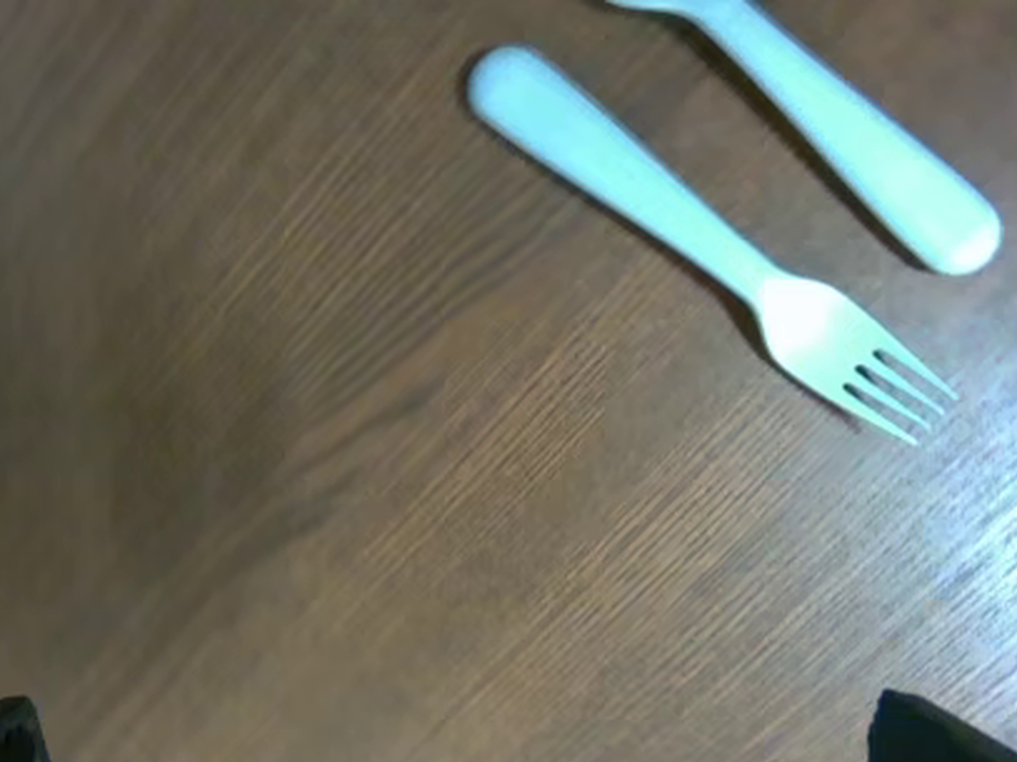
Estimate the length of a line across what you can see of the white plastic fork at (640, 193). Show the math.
True size ≈ 16.5 cm
Edge pixels: (477, 63), (926, 422)
Size in the image = √((926 - 477)² + (422 - 63)²) = 575 px
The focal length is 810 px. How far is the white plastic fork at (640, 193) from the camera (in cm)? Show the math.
Distance from the camera = focal length · true size / size in the image = 810 · 16.5 / 575 = 23.2 cm
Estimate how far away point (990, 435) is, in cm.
23.0
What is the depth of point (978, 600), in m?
0.24
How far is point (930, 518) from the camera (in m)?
0.23
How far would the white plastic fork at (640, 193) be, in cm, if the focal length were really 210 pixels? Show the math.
Distance from the camera = focal length · true size / size in the image = 210 · 16.5 / 575 = 6.0 cm
